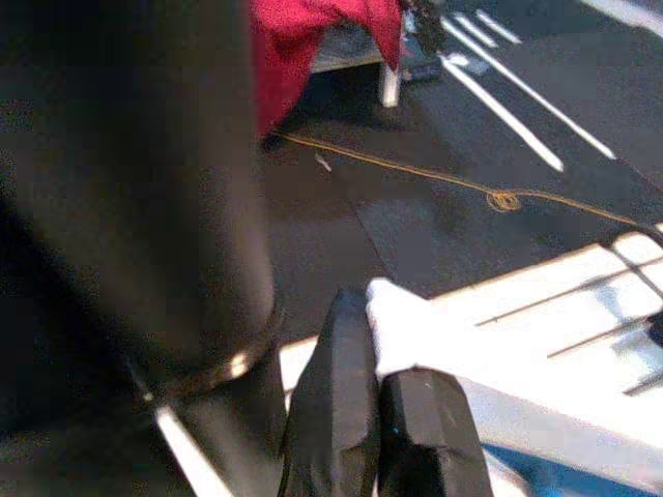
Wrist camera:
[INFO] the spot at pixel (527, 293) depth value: 1019 mm
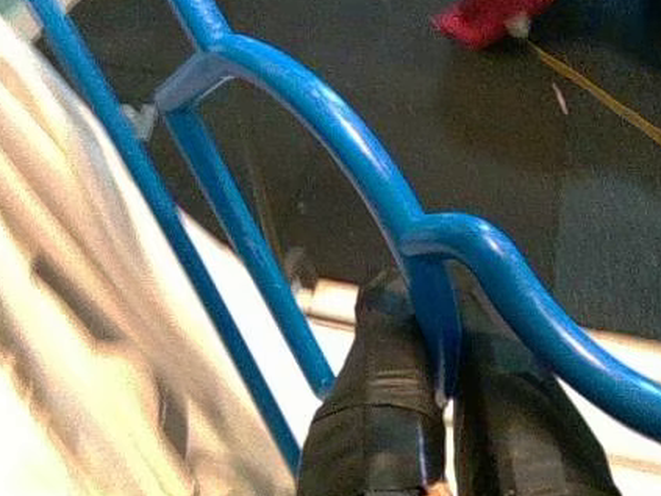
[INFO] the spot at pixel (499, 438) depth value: 65 mm
